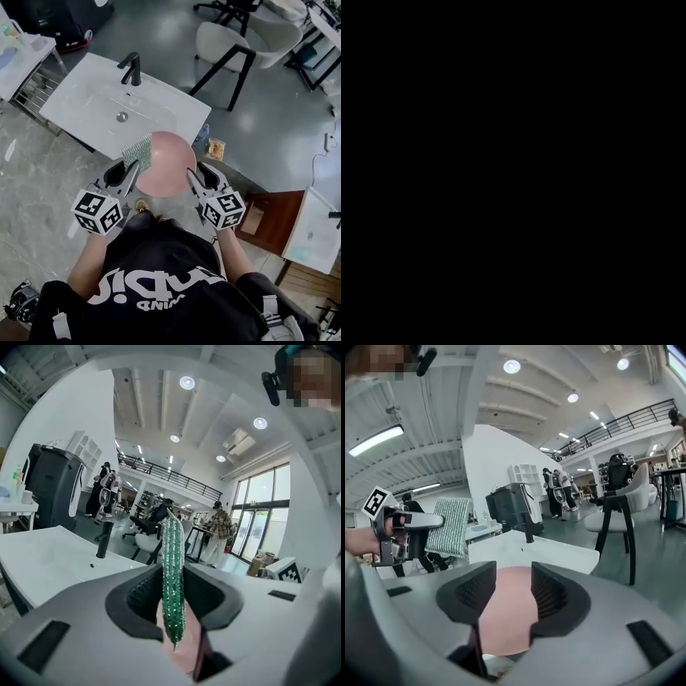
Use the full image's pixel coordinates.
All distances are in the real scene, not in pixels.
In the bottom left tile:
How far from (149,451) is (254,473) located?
6069 mm

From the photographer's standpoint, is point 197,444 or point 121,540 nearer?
point 121,540

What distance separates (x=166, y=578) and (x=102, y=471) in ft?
9.07

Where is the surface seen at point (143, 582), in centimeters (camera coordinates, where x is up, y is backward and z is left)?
(-4.9, -6.4, 2.0)

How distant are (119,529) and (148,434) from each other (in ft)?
18.92

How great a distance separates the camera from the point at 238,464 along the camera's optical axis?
188.39 inches

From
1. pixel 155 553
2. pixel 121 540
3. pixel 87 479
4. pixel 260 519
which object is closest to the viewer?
pixel 155 553

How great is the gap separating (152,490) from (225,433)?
16.812 ft

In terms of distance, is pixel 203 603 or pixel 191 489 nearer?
pixel 203 603

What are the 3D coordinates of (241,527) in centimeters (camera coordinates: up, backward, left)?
(-57.7, -425.5, -348.8)

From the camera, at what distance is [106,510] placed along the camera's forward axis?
10.190 feet

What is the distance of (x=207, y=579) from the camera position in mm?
64

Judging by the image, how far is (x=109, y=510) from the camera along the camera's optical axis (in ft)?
10.27

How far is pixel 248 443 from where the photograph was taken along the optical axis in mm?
3237

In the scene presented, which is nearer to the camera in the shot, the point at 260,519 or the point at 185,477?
the point at 260,519

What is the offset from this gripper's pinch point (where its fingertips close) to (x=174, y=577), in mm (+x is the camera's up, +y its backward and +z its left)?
(-7, 22, 6)

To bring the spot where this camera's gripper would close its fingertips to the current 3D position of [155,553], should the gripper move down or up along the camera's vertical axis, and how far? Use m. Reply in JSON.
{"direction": "down", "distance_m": 0.263}

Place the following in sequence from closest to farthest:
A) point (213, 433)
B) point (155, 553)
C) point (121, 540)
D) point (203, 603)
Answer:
point (203, 603), point (155, 553), point (121, 540), point (213, 433)

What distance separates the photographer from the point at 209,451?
17.398 ft

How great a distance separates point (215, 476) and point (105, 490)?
6.33 m

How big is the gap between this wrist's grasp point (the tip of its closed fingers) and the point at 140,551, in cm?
172.7

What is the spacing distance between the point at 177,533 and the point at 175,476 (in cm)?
637.4

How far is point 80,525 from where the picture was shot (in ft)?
5.06

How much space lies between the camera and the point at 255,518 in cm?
363.1

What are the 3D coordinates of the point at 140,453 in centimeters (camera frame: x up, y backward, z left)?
(392.3, -558.4, 187.6)

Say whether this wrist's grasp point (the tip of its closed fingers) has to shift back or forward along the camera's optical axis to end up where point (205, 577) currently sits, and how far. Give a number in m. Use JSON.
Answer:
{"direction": "back", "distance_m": 0.044}

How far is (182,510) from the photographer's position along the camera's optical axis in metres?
6.49
